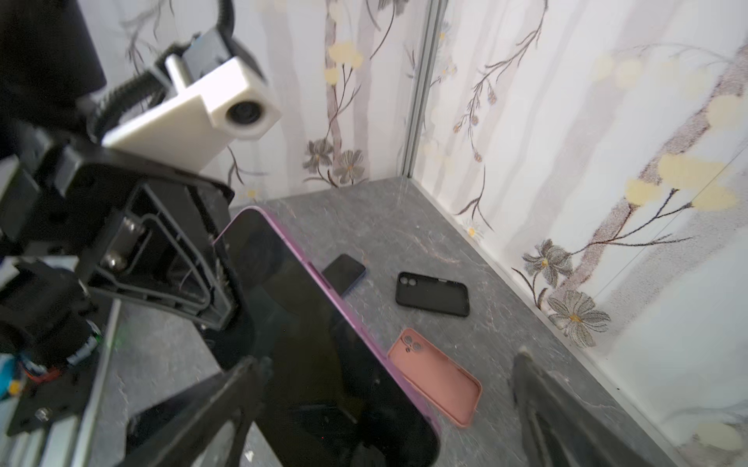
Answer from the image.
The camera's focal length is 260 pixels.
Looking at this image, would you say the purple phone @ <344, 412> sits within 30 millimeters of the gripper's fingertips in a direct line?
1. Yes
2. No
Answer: 2. No
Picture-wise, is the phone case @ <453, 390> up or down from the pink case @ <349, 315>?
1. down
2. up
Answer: 1. down
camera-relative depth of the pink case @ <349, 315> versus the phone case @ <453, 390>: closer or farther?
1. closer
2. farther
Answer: 1. closer
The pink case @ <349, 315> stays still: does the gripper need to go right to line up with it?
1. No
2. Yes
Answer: 1. No
